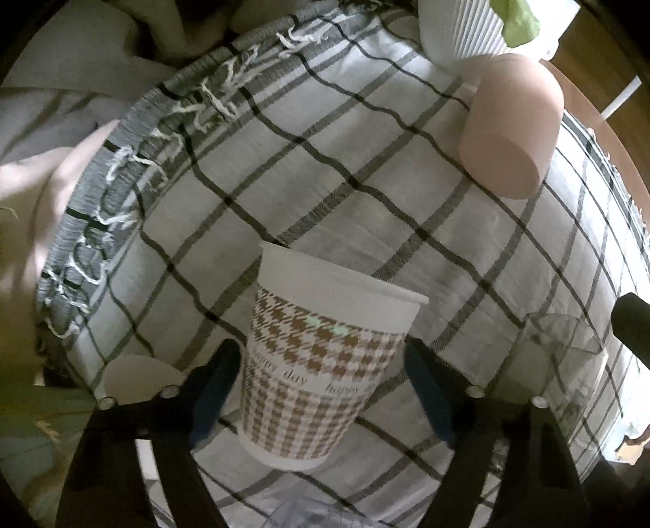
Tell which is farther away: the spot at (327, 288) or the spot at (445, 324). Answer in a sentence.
Ranking the spot at (327, 288) and the spot at (445, 324) by depth, the farther comes out as the spot at (445, 324).

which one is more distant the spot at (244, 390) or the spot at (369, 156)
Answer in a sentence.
Between the spot at (244, 390) and the spot at (369, 156), the one lying at greater depth is the spot at (369, 156).

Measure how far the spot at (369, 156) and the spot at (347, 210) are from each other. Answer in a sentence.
From the spot at (369, 156) to the spot at (347, 210) it is 4.2 cm.

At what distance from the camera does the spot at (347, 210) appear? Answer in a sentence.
The distance between the lens and the spot at (347, 210) is 14.7 cm.

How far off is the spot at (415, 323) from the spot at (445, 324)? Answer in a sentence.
The vector from the spot at (445, 324) to the spot at (415, 323) has a length of 2.0 cm.

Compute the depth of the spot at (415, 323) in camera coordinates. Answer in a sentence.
The spot at (415, 323) sits 13.6 cm from the camera.

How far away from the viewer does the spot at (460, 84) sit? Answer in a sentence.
The camera depth at the spot at (460, 84) is 15.4 cm.

